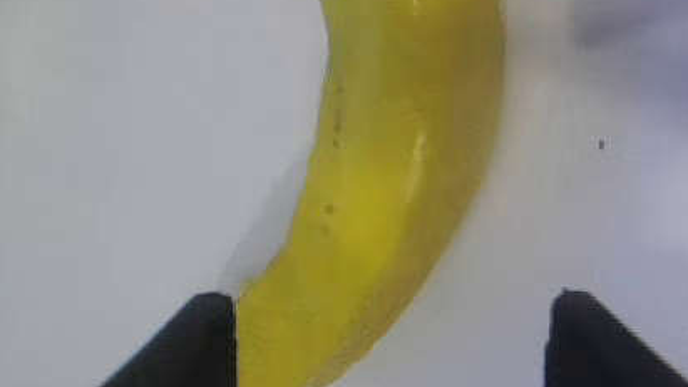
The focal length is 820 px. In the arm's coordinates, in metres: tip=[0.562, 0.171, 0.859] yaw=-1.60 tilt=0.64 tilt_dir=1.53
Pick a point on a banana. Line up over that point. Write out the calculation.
Banana: pixel (409, 116)
Going straight down, the gripper lands at: (609, 173)
Gap right in the image ≈ -0.028 m
Gap up in the image ≈ 0.017 m
Image right, in the arm's axes = (cos(yaw), sin(yaw)) = (cos(-1.60), sin(-1.60)) = (-0.029, -1.000)
Image up, in the arm's axes = (-sin(yaw), cos(yaw)) = (1.000, -0.029)
Move = gap right × image right + gap up × image up = -0.028 × (-0.029, -1.000) + 0.017 × (1.000, -0.029) = (0.018, 0.028) m
New position = tip + move = (0.562, 0.171) + (0.018, 0.028) = (0.580, 0.199) m
Distance to move = √(0.018² + 0.028²) = 0.033 m
Lined up to begin with (within 0.02 m)? 0.033 ≥ 0.02, so no
